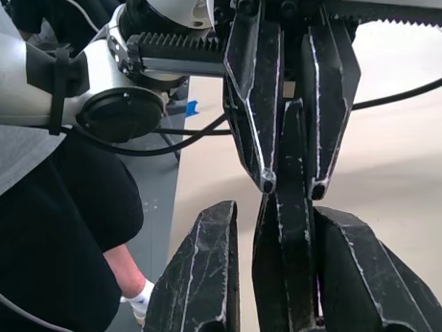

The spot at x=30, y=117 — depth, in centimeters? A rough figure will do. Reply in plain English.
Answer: The image puts the spot at x=30, y=117 at a depth of 27 cm.
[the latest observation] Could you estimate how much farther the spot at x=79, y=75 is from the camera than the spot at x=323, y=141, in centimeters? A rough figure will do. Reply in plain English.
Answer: From the camera, the spot at x=79, y=75 is more distant than the spot at x=323, y=141 by 18 cm.
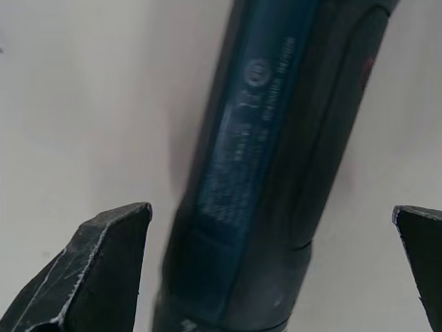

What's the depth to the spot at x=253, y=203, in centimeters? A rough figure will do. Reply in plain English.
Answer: From the look of it, the spot at x=253, y=203 is 8 cm from the camera.
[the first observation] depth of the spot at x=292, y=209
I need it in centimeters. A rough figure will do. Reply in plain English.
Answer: The distance from the camera to the spot at x=292, y=209 is 9 cm.
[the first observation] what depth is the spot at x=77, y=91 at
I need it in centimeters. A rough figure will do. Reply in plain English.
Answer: The distance between the lens and the spot at x=77, y=91 is 27 cm.
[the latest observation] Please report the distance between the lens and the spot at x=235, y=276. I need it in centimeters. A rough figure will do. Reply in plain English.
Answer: The spot at x=235, y=276 lies at roughly 8 cm from the camera.
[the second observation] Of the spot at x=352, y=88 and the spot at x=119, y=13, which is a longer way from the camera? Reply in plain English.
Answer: Between the spot at x=352, y=88 and the spot at x=119, y=13, the one lying at greater depth is the spot at x=119, y=13.
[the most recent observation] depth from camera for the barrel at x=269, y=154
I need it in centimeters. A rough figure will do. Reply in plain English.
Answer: From where the picture was taken, the barrel at x=269, y=154 is about 8 cm away.
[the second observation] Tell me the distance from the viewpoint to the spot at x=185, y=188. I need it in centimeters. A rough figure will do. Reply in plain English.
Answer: The spot at x=185, y=188 is at a depth of 9 cm.
